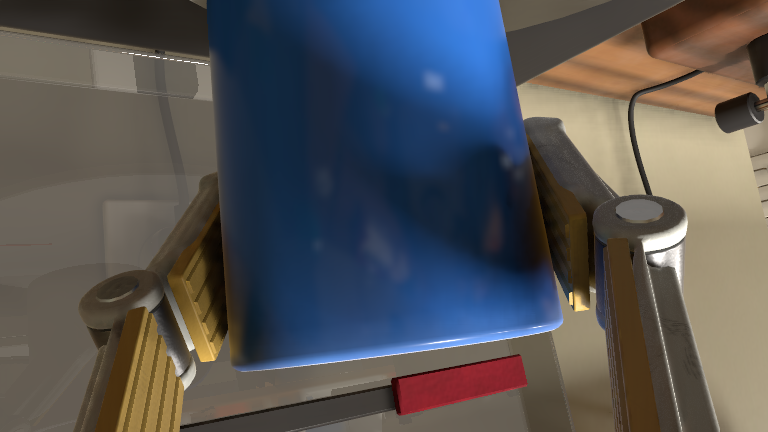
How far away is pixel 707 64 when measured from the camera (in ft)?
1.60

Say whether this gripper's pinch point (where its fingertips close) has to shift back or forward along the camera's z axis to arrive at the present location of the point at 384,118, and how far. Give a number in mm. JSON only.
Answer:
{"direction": "back", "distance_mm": 47}

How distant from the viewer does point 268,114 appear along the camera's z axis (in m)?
0.13

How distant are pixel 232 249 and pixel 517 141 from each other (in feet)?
0.22

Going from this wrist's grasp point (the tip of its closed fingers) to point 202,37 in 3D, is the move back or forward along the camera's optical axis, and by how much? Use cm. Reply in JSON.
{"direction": "forward", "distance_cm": 10.9}

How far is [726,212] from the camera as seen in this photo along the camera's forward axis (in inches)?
33.13

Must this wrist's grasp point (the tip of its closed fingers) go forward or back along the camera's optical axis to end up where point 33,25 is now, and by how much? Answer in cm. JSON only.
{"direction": "forward", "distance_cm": 8.2}

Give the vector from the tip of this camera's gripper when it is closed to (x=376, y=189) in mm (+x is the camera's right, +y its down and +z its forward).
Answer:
(-1, -3, -50)

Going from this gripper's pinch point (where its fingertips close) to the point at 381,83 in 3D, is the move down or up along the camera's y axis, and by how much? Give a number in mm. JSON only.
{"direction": "up", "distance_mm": 24}

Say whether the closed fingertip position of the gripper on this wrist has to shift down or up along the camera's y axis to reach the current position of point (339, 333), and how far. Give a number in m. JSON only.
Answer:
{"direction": "down", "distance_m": 0.024}

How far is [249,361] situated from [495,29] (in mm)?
92

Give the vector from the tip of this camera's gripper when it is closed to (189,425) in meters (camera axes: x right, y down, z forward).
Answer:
(-0.077, 0.086, 0.081)

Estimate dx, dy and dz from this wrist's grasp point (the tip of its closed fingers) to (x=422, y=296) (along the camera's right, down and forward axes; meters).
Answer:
(0.007, 0.017, -0.054)

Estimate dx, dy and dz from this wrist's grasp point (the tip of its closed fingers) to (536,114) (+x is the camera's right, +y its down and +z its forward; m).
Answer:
(0.157, -0.102, 0.480)

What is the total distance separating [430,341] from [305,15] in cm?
7.1

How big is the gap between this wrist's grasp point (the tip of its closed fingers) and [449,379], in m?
0.18

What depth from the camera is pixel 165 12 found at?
0.26m

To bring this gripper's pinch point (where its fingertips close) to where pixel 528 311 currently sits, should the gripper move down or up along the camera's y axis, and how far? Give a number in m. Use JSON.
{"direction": "down", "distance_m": 0.021}

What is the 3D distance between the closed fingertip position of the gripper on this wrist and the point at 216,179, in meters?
0.05

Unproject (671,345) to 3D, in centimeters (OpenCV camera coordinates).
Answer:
(4.4, 2.0, 9.8)
